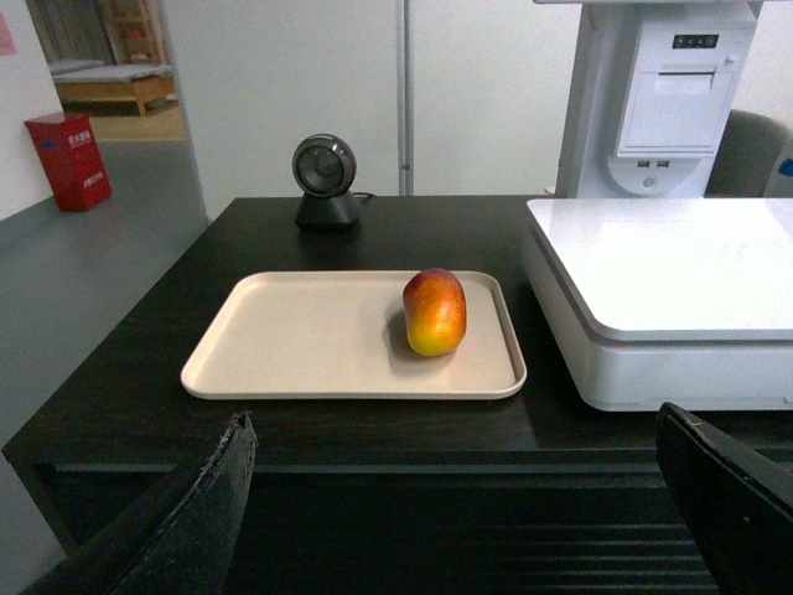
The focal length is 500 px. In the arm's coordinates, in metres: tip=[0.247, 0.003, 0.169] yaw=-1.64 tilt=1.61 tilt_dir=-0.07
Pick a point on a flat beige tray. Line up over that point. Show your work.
Flat beige tray: pixel (311, 336)
Going straight down, the gripper lands: below the picture
Gap right in the picture: about -0.100 m
Gap up in the picture: about 0.350 m
Picture right, in the arm's axes = (cos(yaw), sin(yaw)) = (cos(-1.64), sin(-1.64)) = (-0.069, -0.998)
Picture up, in the arm's axes = (-sin(yaw), cos(yaw)) = (0.998, -0.069)
Move = gap right * picture right + gap up * picture up = -0.100 * (-0.069, -0.998) + 0.350 * (0.998, -0.069) = (0.356, 0.076) m
Target = tip + move = (0.247, 0.003) + (0.356, 0.076) = (0.603, 0.079) m
Distance to move = sqrt(0.356^2 + 0.076^2) = 0.364 m
Lined up to begin with (within 0.02 m)? 0.364 >= 0.02, so no
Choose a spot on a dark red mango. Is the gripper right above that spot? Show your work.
Dark red mango: pixel (434, 311)
Going straight down, the gripper lands: below the picture
Gap right in the picture: about 0.017 m
Gap up in the picture: about 0.313 m
Picture right, in the arm's axes = (cos(yaw), sin(yaw)) = (cos(-1.64), sin(-1.64)) = (-0.069, -0.998)
Picture up, in the arm's axes = (-sin(yaw), cos(yaw)) = (0.998, -0.069)
Move = gap right * picture right + gap up * picture up = 0.017 * (-0.069, -0.998) + 0.313 * (0.998, -0.069) = (0.311, -0.039) m
Target = tip + move = (0.247, 0.003) + (0.311, -0.039) = (0.558, -0.036) m
Distance to move = sqrt(0.311^2 + (-0.039)^2) = 0.313 m
Lined up (within 0.02 m)? 0.313 >= 0.02, so no
